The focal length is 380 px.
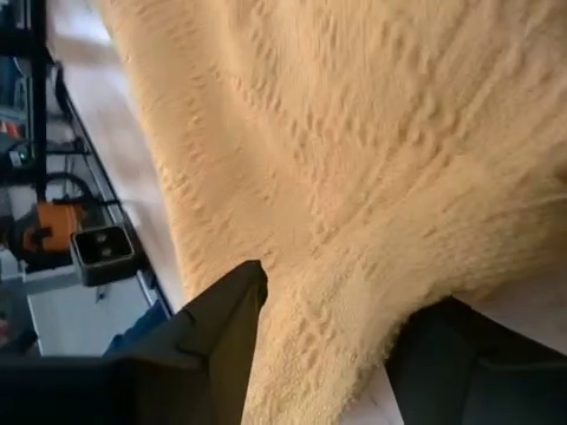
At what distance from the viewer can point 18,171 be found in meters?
0.699

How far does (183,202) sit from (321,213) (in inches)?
2.75

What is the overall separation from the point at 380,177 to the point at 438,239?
0.104 ft

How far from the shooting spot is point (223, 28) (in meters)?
0.176

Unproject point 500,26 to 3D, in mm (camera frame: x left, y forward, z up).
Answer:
(-51, 90, 44)

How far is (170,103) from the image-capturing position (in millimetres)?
190

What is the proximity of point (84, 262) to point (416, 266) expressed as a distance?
0.970ft

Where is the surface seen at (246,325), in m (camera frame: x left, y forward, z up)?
(0.007, 0.072, -0.021)

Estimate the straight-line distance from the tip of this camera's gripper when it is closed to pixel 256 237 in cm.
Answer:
5.9

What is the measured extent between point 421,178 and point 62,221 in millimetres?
3178

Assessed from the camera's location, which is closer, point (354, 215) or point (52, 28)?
point (354, 215)

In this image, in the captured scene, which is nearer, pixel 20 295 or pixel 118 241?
pixel 118 241

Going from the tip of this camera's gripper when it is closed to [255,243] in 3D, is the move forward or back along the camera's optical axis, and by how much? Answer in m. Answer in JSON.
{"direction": "forward", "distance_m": 0.054}

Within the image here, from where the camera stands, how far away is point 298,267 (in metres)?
0.148

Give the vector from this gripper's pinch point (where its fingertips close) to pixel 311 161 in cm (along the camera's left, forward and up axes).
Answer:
(-0.1, 3.7, 3.8)

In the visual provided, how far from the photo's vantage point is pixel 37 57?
22.78 inches

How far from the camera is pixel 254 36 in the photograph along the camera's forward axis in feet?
0.531

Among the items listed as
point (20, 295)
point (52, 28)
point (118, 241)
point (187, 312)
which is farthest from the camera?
point (20, 295)

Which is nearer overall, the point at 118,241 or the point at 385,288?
the point at 385,288

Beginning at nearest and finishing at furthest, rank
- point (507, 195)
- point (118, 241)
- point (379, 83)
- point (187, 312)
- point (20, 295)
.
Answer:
point (187, 312), point (507, 195), point (379, 83), point (118, 241), point (20, 295)

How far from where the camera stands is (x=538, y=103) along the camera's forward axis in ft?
0.290

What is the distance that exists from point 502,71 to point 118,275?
0.318 meters

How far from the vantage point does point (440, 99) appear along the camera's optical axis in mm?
103

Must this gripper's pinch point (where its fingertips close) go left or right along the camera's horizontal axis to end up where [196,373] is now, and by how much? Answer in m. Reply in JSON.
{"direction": "left", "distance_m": 0.020}

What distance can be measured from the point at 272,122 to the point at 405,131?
0.214 ft

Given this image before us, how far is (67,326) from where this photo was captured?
3.065 metres

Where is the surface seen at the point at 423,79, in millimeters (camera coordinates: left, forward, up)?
(-38, 104, 36)
